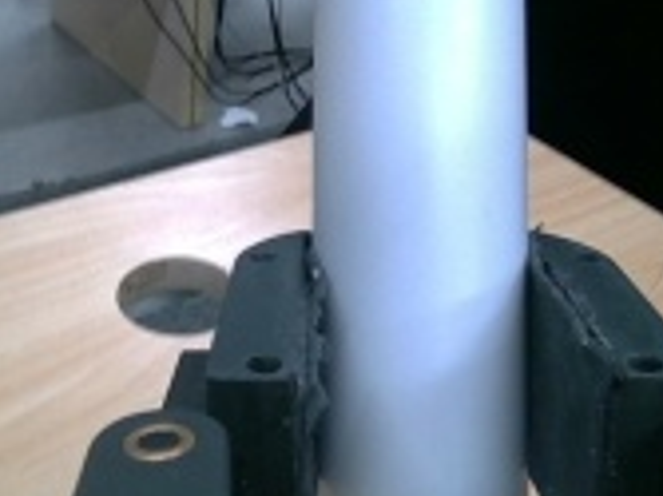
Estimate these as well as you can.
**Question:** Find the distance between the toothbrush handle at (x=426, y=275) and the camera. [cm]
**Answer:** 9.1 cm

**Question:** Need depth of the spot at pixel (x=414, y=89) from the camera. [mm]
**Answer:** 91 mm

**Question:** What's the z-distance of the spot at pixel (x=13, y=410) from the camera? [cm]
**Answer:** 28.8 cm

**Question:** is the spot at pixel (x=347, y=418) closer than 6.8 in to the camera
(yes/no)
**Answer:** Yes

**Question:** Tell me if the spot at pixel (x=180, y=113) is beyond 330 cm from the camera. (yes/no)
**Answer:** No

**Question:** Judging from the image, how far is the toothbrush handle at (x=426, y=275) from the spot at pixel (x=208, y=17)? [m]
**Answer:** 1.531 m

